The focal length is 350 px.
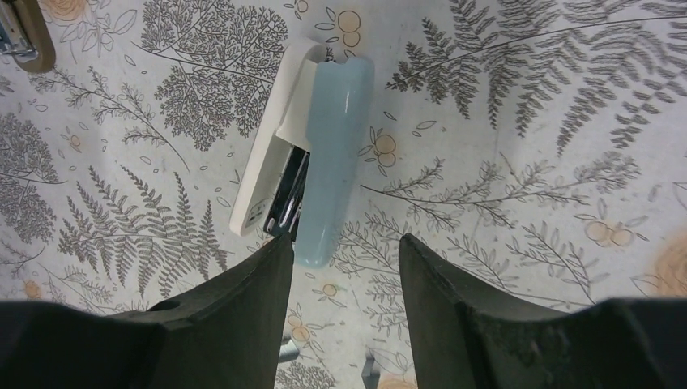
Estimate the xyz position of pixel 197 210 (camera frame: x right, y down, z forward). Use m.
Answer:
(-0.095, 0.007, 0.222)

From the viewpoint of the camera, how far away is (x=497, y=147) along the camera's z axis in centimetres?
16.1

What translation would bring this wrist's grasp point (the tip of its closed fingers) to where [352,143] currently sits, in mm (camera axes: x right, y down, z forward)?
(3, -43, 10)

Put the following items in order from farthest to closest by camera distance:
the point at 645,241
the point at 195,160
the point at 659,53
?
the point at 195,160
the point at 645,241
the point at 659,53

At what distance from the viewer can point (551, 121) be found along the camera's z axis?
0.497 ft

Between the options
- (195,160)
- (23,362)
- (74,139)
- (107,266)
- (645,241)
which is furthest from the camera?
(107,266)

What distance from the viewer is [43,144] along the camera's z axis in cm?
24.5

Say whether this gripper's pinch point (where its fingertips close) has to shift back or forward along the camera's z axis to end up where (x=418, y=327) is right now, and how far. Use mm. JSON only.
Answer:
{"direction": "back", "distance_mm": 42}

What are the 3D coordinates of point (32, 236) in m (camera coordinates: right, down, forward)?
(-0.254, 0.030, 0.279)

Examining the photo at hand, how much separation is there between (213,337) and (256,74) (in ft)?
0.503

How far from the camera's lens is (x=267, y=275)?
0.336 feet

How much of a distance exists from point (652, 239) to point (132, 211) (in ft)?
0.969

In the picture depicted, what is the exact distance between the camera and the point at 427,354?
0.317 feet

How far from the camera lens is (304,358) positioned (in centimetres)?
23.3

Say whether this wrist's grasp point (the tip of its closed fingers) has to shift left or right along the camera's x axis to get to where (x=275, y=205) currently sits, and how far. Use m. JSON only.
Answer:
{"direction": "left", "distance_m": 0.035}

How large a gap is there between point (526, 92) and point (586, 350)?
14.0 centimetres

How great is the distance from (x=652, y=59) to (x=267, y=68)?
16.7 centimetres

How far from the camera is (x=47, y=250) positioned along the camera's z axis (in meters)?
0.279

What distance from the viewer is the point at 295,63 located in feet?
0.485

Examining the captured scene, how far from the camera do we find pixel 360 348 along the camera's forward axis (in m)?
0.217

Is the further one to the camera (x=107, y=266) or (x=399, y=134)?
(x=107, y=266)

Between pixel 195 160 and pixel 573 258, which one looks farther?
pixel 195 160

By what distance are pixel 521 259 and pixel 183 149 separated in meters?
0.199

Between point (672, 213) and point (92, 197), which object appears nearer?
point (672, 213)

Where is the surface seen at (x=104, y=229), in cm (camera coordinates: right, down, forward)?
(-17.6, 2.3, 25.3)

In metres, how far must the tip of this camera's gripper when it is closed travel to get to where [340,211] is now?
0.030

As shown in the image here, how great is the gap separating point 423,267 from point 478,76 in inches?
3.86
